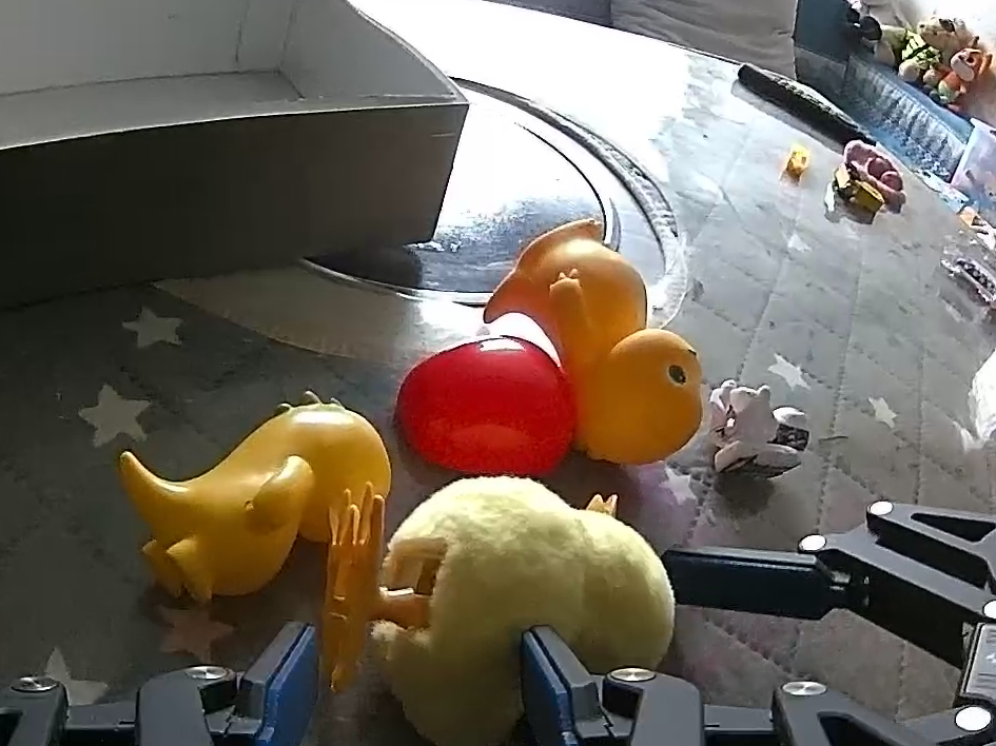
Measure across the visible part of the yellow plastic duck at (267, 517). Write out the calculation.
Physical size ≈ 3.6 cm
Edges: (245, 436), (282, 568)
Apparent size = sqrt((282 - 245)^2 + (568 - 436)^2) = 137 px
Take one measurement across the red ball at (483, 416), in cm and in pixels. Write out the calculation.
Physical size ≈ 5.5 cm
Edges: (419, 456), (563, 368)
Apparent size = sqrt((563 - 419)^2 + (456 - 368)^2) = 169 px
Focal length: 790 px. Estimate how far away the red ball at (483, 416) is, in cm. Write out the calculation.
Depth = focal length * physical size / apparent size = 790 * 5.5 / 169 = 25.7 cm
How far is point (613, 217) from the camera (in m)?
0.397
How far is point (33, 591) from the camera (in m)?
0.184
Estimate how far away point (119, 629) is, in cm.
18.4
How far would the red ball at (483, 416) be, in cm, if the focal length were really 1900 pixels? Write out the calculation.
Depth = focal length * physical size / apparent size = 1900 * 5.5 / 169 = 61.8 cm
